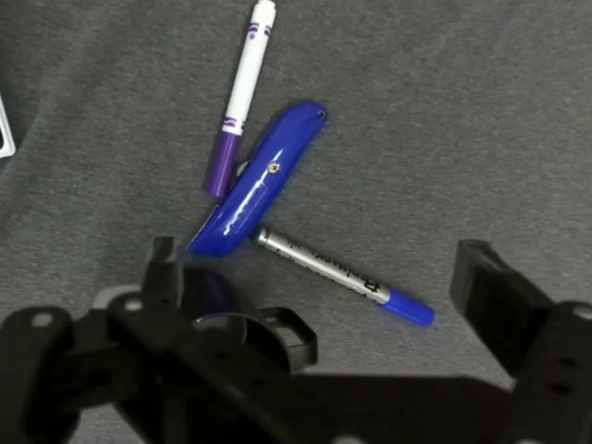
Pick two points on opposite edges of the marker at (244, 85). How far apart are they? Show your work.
Real size ≈ 14.0 cm
Edge pixels: (215, 197), (267, 0)
Apparent size = √((267 - 215)² + (197 - 0)²) = 204 px
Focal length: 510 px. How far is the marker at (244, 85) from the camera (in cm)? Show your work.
Distance from the camera = focal length × real size / apparent size = 510 × 14.0 / 204 = 35.0 cm
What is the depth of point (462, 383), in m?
0.094
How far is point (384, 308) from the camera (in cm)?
41.2
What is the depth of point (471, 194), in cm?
42.7
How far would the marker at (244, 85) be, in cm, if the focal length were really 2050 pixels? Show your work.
Distance from the camera = focal length × real size / apparent size = 2050 × 14.0 / 204 = 140.7 cm
